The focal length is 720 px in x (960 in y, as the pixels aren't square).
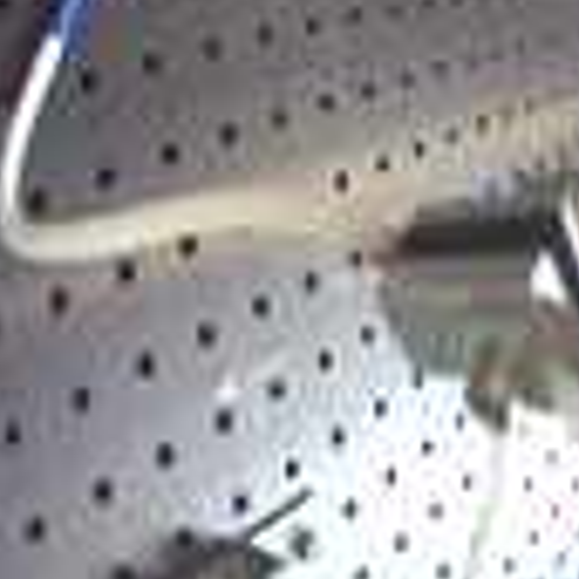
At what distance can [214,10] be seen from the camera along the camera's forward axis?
250 millimetres

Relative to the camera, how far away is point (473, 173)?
0.338m

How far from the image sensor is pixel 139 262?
233 mm

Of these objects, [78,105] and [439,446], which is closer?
[78,105]

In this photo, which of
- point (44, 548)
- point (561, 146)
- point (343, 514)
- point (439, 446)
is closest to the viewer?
point (44, 548)

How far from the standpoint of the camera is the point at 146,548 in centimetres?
23.5

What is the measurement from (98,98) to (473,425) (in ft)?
0.702

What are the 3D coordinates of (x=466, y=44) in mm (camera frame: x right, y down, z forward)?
(87, -90, 336)

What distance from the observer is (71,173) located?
0.218 m

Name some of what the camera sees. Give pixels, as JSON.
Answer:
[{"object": "cable", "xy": [160, 228]}]

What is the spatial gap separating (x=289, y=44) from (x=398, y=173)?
0.068m

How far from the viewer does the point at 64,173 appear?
0.217m

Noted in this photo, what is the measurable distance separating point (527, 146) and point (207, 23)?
0.650 ft

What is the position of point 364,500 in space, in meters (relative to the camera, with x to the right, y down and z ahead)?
(0.032, 0.067, 0.296)

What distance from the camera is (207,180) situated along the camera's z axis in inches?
9.80

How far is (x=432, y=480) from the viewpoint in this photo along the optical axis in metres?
0.322

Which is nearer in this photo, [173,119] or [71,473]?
[71,473]
